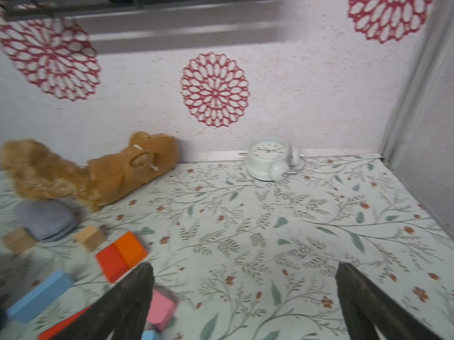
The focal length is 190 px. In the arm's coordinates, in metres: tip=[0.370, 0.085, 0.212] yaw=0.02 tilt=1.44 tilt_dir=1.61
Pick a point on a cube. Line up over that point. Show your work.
Cube: at (90, 236)
Spot straight below the gripper: below the image
Gap right in the image ≈ -0.294 m
Gap up in the image ≈ 0.159 m
Image right, in the arm's axes = (cos(yaw), sin(yaw)) = (cos(0.02), sin(0.02)) = (1.000, 0.020)
Image up, in the arm's axes = (-sin(yaw), cos(yaw)) = (-0.020, 1.000)
Move = gap right · image right + gap up · image up = -0.294 · (1.000, 0.020) + 0.159 · (-0.020, 1.000) = (-0.297, 0.153) m
New position = tip + move = (0.370, 0.085) + (-0.297, 0.153) = (0.073, 0.238) m
Length of the move = √((-0.297)² + 0.153²) = 0.334 m
Already lined up (within 0.02 m)? 0.334 ≥ 0.02, so no
